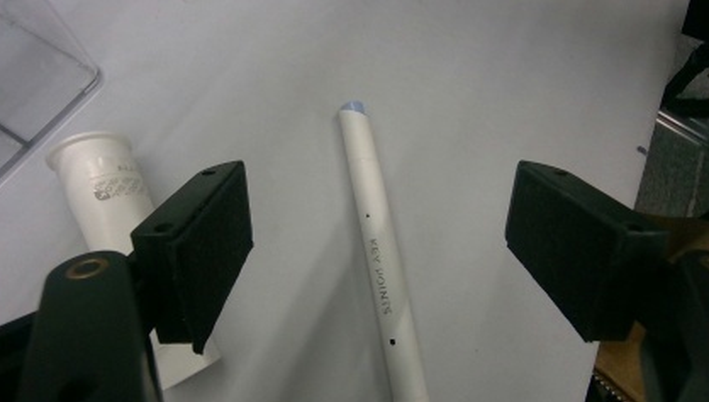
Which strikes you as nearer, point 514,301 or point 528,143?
point 514,301

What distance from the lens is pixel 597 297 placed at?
73 millimetres

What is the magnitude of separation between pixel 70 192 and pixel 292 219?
0.077 m

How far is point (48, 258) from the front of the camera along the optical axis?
0.135 m

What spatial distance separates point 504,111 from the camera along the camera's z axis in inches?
7.26

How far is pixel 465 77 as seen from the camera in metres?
0.187

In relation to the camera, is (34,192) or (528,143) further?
(528,143)

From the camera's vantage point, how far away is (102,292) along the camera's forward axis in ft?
0.200

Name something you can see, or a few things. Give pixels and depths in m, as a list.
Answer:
- short white tube [100,178]: 0.123 m
- white pen [380,251]: 0.146 m

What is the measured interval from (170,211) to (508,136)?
6.20 inches

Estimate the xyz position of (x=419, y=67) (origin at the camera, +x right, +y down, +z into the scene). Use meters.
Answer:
(0.033, -0.068, 0.185)

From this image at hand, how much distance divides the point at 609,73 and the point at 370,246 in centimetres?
17.1

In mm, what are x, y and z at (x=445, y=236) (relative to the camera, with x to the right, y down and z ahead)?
(39, 15, 160)

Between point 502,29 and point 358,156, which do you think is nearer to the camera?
point 358,156

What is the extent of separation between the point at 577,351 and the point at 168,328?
158 mm

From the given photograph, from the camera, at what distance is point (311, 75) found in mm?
175

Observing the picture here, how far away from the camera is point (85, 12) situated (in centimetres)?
16.9

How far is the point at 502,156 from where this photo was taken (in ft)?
0.579
